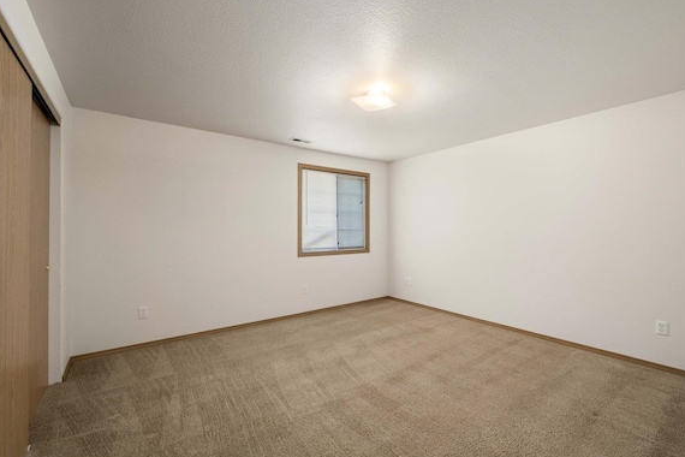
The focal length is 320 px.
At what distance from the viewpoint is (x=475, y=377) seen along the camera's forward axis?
8.92 feet

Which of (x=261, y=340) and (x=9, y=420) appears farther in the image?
(x=261, y=340)

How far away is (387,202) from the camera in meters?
5.85

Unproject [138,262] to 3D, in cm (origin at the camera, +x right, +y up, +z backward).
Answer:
(-222, -37, -355)

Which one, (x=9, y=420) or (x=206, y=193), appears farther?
(x=206, y=193)

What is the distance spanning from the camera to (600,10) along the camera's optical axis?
167cm

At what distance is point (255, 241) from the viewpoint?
4329 mm

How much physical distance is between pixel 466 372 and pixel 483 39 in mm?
2648

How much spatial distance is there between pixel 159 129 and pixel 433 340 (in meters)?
3.95

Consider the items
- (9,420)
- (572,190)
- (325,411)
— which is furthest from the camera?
(572,190)

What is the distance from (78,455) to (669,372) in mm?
4495

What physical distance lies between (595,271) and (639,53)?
2.10 meters

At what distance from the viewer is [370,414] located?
220 centimetres

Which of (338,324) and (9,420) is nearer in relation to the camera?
(9,420)

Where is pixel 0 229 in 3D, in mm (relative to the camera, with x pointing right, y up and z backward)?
(-1511, -1, -1462)

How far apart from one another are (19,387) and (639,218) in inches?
189

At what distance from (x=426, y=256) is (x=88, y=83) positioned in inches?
179

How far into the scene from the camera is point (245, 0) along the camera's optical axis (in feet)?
5.51

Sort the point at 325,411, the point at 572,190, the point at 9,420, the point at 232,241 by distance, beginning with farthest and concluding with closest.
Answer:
1. the point at 232,241
2. the point at 572,190
3. the point at 325,411
4. the point at 9,420

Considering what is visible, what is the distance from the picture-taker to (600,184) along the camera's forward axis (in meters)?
3.17

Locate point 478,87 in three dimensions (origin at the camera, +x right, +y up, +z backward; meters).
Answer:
(1.18, 1.21, -2.63)

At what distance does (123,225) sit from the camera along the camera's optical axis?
347 centimetres

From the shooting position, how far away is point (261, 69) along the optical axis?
239 centimetres
